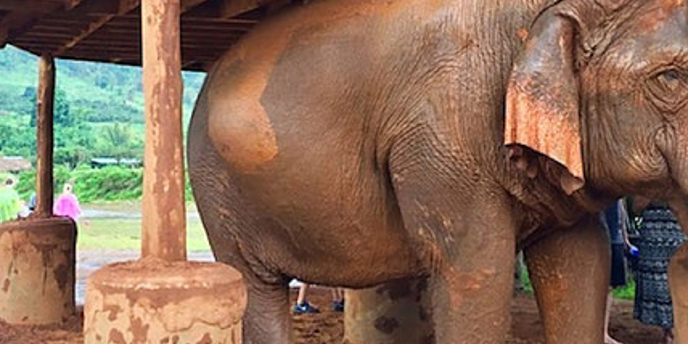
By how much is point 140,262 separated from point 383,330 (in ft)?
12.0

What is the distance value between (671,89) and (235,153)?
2.37 m

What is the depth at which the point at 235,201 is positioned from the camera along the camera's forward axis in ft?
17.5

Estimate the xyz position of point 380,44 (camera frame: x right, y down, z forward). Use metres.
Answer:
(0.20, -0.69, 4.81)

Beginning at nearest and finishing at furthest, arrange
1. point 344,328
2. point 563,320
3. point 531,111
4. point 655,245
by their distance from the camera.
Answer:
1. point 531,111
2. point 563,320
3. point 655,245
4. point 344,328

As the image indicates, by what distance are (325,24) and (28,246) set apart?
4.31 m

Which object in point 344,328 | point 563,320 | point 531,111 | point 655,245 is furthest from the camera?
point 344,328

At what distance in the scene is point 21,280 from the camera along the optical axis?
26.5ft

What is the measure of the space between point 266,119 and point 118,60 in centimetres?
440

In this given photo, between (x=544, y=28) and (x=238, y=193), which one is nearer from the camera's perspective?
(x=544, y=28)

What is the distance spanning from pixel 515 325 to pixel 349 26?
172 inches

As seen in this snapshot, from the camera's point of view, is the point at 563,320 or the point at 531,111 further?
the point at 563,320

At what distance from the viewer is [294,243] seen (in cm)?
523

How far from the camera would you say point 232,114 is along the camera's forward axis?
5.10m

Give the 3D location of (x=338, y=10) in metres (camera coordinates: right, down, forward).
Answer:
(-0.03, -0.93, 5.13)

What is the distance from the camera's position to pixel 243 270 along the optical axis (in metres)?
5.41

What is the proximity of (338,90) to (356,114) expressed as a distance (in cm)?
17

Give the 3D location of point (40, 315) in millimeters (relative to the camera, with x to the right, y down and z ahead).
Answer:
(-2793, 1326, 8105)

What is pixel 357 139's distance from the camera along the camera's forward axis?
486 centimetres

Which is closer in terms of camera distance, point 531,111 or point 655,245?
point 531,111

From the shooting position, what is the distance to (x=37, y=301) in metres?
8.08

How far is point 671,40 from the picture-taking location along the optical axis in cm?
406

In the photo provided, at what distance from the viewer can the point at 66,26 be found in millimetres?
7379
